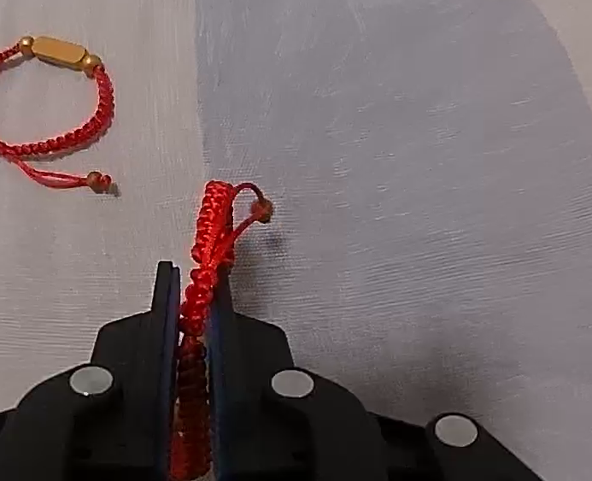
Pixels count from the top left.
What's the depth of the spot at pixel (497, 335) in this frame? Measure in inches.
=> The camera is 6.1 in from the spot at pixel (497, 335).
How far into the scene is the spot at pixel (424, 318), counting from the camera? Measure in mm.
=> 158 mm, roughly.
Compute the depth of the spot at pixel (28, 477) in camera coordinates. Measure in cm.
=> The camera is 5.4 cm from the spot at pixel (28, 477).
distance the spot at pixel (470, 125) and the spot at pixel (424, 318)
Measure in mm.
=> Best guess: 70 mm.
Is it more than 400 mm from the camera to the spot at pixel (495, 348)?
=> No
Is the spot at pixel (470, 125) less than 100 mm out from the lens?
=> No
